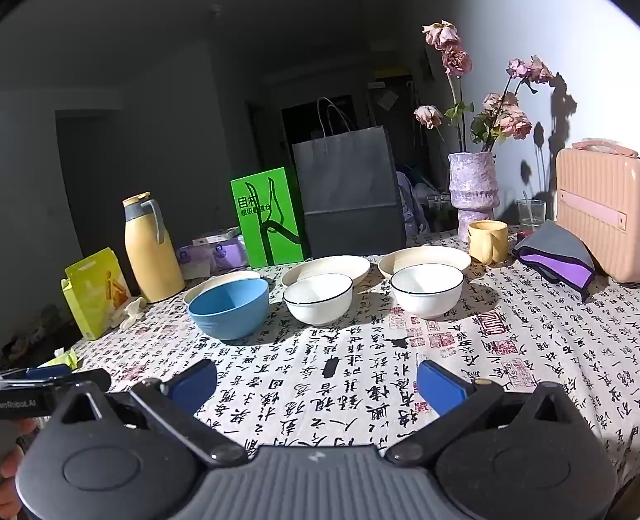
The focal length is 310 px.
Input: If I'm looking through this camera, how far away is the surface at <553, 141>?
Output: 28.4in.
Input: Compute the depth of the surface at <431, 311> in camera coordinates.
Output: 16.9in.
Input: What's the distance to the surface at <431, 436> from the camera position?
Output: 2.3in.
